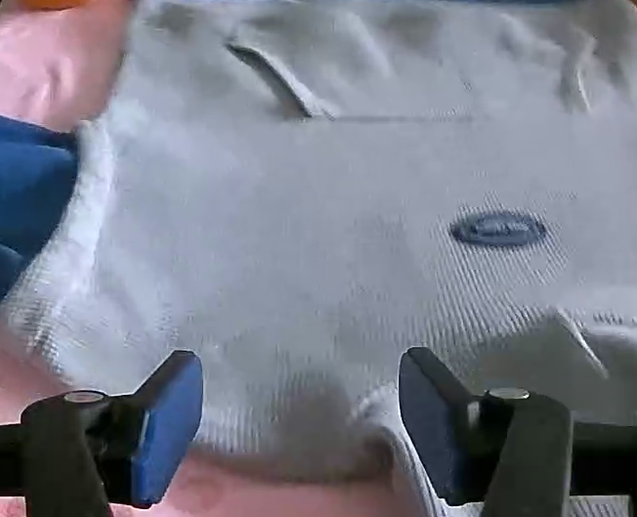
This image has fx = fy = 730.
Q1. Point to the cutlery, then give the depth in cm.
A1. cutlery not found

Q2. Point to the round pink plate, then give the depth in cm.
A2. not in view

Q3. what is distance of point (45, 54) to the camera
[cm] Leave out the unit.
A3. 53.6

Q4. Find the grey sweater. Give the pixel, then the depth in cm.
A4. (346, 150), 44.4 cm

